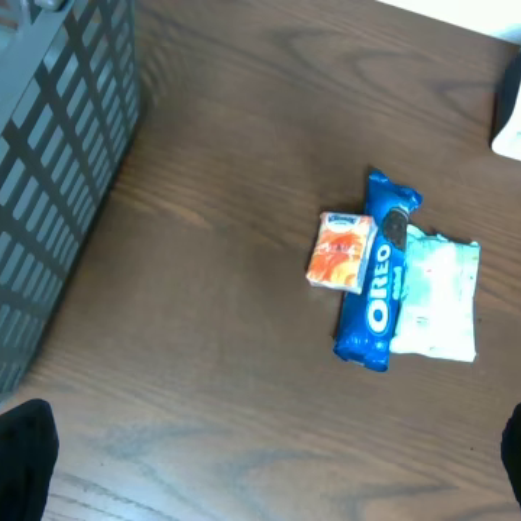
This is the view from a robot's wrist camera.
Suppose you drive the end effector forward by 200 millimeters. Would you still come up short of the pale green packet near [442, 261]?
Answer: Yes
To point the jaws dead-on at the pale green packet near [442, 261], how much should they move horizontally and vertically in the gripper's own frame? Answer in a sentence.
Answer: To center the pale green packet near [442, 261] on the tool axis, the gripper moves 15.9 centimeters to the right and 12.8 centimeters down.
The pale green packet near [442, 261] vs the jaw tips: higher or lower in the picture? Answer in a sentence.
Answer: In the picture, the pale green packet near [442, 261] appears higher than the jaw tips.
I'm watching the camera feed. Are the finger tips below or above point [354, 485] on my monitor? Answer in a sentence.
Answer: In the photo, the finger tips are above point [354, 485].
